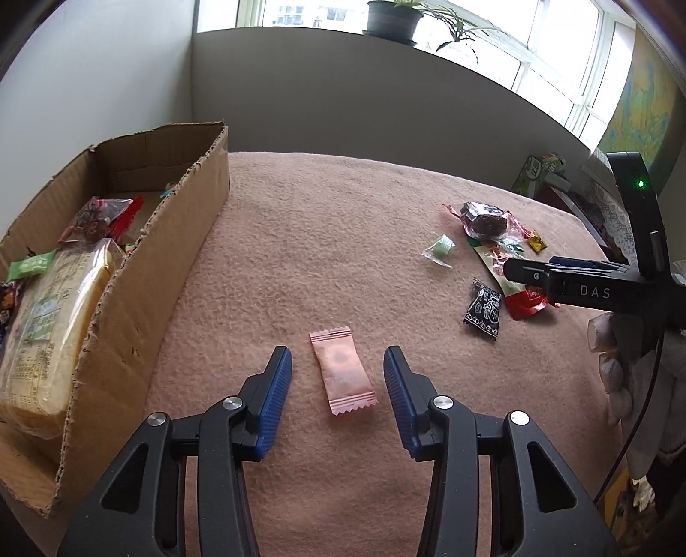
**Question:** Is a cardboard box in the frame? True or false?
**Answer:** True.

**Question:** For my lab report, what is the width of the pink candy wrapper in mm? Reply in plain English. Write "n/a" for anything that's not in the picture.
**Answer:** The width across the pink candy wrapper works out to 21 mm.

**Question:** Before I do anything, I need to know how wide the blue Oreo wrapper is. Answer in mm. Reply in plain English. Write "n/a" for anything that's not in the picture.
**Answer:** n/a

